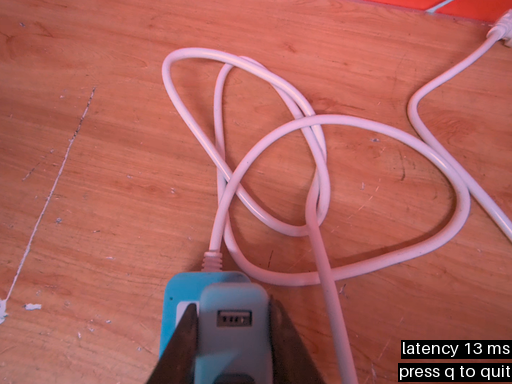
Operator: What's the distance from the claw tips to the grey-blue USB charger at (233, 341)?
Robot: 0.5 in
